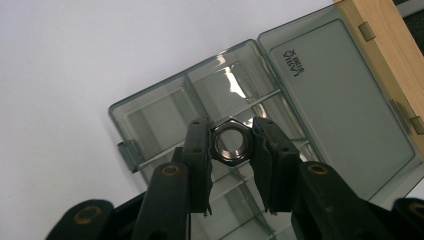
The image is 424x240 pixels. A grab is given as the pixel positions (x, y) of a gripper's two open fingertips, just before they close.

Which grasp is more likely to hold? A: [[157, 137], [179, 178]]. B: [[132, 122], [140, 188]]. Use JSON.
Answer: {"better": "B", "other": "slips"}

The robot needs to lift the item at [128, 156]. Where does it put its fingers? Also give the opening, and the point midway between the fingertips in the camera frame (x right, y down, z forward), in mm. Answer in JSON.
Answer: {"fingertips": [[117, 163], [156, 144]], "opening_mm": 36, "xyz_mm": [-65, 30, 190]}

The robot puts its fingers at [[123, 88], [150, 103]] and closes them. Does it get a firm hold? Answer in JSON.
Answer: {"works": false, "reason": "slips"}

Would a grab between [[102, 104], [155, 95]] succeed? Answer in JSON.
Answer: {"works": false, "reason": "slips"}

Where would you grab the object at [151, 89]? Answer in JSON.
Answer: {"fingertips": [[130, 82], [143, 109]]}

